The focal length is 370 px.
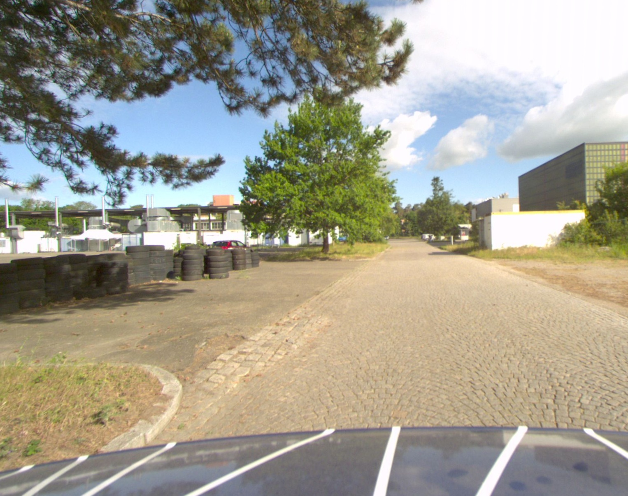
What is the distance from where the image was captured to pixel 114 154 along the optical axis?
314 inches

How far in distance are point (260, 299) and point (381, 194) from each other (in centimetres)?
1624

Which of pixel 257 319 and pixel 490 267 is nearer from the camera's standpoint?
pixel 257 319

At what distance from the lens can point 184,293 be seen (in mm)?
12167

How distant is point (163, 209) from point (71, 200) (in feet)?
205

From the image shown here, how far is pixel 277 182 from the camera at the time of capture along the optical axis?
22.8 metres

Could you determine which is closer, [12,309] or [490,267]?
[12,309]

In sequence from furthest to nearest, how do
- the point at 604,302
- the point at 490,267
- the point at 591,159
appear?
the point at 591,159 > the point at 490,267 > the point at 604,302

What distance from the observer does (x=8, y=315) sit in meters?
9.84

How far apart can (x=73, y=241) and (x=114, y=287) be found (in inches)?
2586

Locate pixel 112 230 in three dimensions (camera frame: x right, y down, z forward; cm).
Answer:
(-3285, -309, 7347)

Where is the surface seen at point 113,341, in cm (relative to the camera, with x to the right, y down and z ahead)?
(-314, 153, 712)

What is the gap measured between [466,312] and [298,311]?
145 inches

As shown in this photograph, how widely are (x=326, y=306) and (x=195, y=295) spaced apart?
14.3 feet

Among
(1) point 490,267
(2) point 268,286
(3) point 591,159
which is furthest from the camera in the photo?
(3) point 591,159

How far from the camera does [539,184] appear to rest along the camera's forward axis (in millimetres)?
45878

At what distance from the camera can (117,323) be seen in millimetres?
8355

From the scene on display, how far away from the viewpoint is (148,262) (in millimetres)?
14637

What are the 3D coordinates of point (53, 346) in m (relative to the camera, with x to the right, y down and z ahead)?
(-3.93, 1.55, 7.03)

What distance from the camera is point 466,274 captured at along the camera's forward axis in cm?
1298

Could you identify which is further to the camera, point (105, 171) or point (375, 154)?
point (375, 154)

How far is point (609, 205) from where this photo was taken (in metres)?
24.3

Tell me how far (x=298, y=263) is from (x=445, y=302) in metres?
16.3
